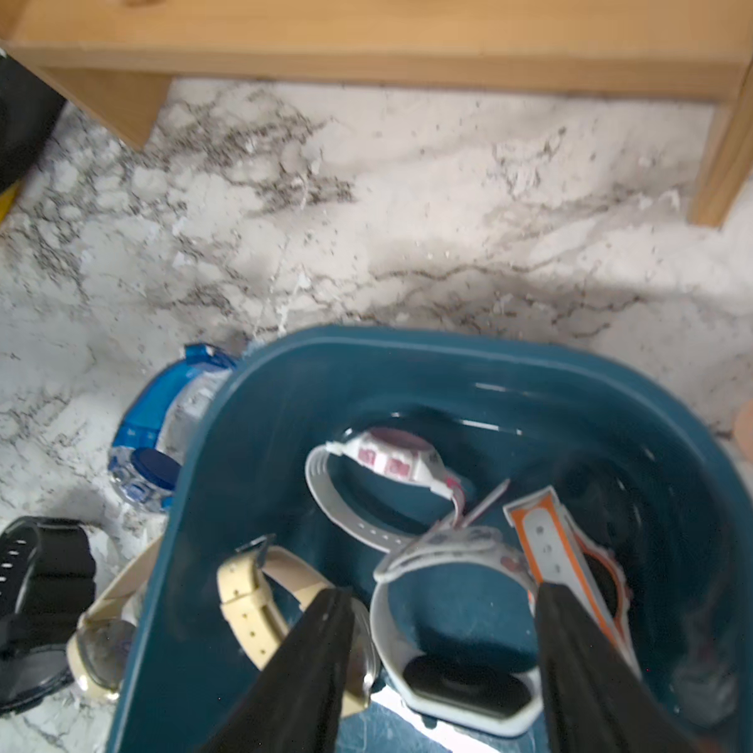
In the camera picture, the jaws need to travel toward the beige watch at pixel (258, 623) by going down.
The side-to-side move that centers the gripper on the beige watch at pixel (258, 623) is 6 centimeters to the left.
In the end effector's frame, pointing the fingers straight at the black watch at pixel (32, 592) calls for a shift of 18 centimeters to the left and 8 centimeters down.
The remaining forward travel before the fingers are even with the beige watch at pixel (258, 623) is 3 centimeters.
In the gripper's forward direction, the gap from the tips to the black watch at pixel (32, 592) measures 7 centimeters.
